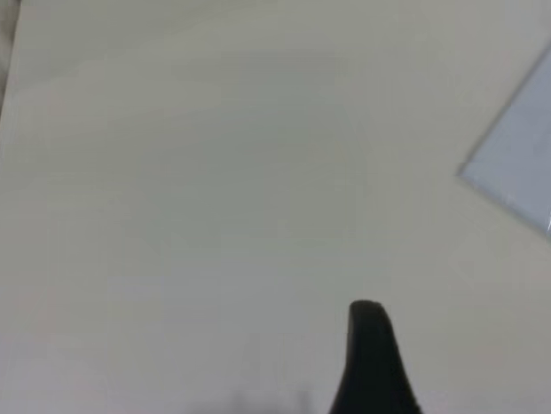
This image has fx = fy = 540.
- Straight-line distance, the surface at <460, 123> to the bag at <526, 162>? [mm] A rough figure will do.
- Straight line: 81 mm.
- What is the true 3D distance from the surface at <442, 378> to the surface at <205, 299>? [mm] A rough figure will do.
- About 239 mm, straight-line.
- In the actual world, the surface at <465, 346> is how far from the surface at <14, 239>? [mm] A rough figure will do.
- The distance is about 462 mm.
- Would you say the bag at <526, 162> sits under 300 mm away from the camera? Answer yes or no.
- No
